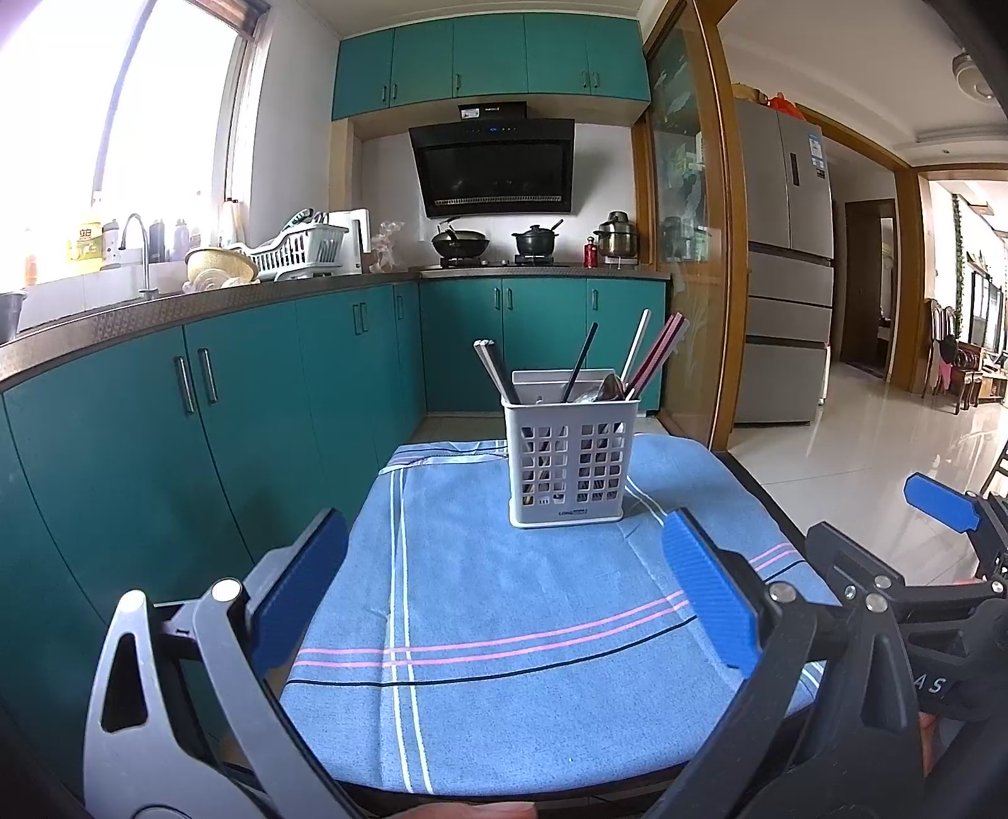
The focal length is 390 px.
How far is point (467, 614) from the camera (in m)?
0.31
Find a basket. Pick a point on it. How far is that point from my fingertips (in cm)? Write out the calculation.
Where the fingertips would meet: pixel (503, 502), depth ≈ 13.1 cm
Basket: pixel (568, 453), depth ≈ 40.5 cm
Forward = object depth − fingertip depth = 40.5 − 13.1 = 27.4 cm
Right of the fingertips ≈ 6.8 cm
Down from the fingertips ≈ 2.0 cm
Total distance = √(forward² + right² + down²) = √(27.4² + 6.8² + 2.0²) = 28.3 cm
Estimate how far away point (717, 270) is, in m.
1.29
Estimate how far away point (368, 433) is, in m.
1.30
